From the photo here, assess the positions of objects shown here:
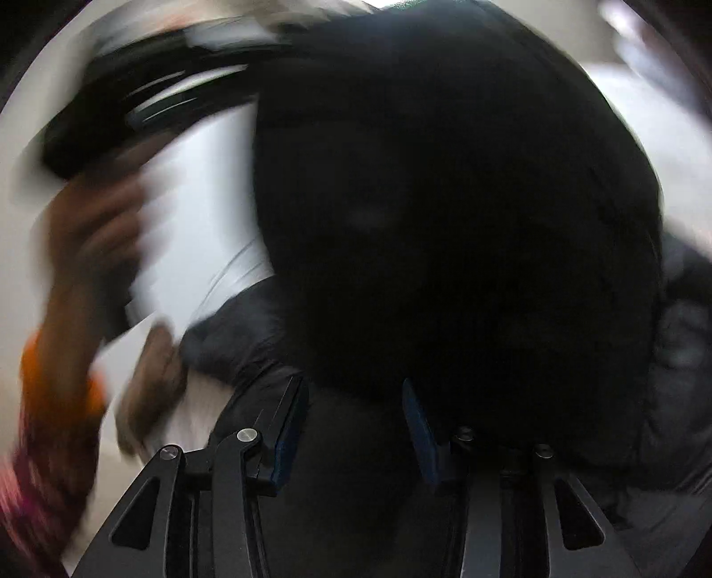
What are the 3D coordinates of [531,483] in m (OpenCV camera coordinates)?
(0.047, 0.047, 0.051)

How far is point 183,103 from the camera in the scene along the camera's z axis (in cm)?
9.9

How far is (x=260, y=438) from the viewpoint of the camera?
7.6 centimetres

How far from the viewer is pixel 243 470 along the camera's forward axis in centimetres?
6.3

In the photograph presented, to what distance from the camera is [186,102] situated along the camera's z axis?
0.100 meters

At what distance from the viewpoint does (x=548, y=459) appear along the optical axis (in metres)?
0.055

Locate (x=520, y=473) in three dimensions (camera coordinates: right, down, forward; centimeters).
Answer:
(4.5, 4.6, 5.5)

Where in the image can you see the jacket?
(454, 214)

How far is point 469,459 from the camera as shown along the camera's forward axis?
63 millimetres

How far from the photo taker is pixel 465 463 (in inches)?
2.49

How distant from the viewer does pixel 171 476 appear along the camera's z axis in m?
0.053
